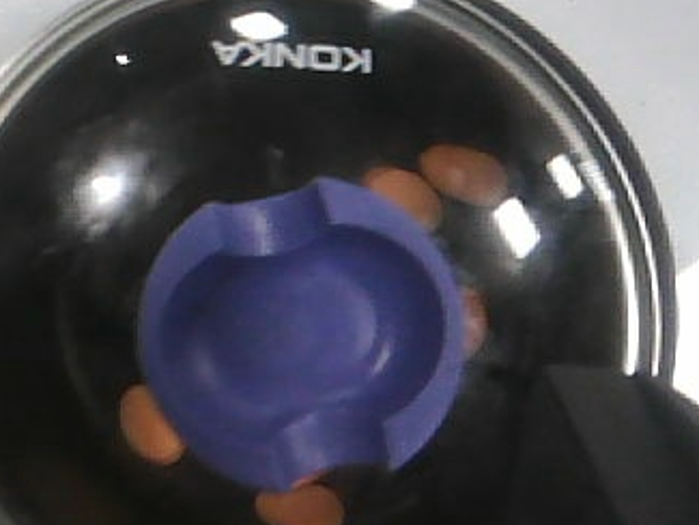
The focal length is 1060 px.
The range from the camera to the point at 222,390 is 189 millimetres.
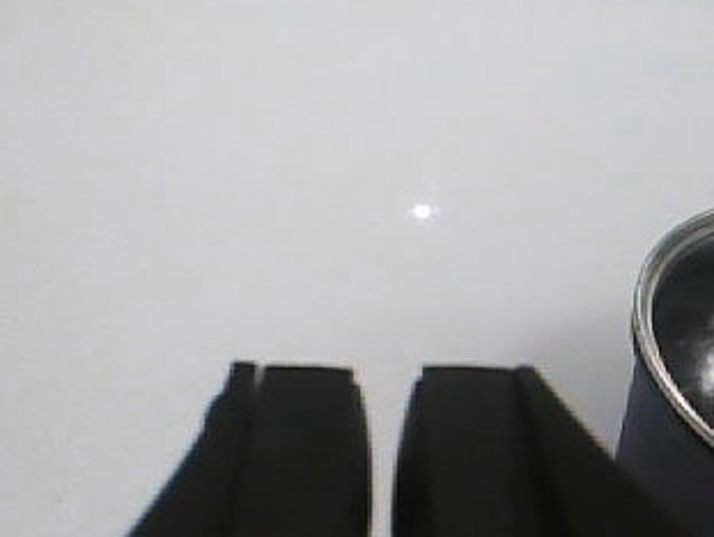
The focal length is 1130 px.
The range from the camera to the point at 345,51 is 733 millimetres.
